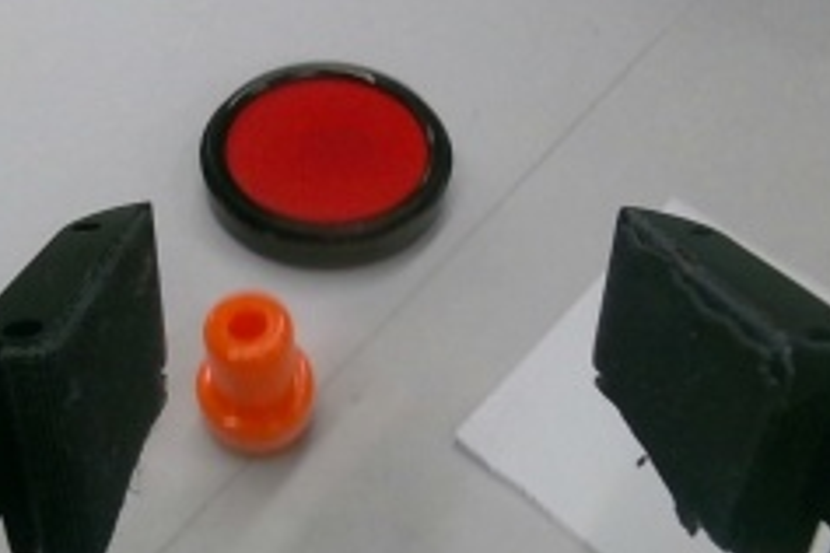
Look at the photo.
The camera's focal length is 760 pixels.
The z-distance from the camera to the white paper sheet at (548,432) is 18 cm.
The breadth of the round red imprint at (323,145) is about 6 cm.
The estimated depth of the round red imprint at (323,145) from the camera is 21 cm.
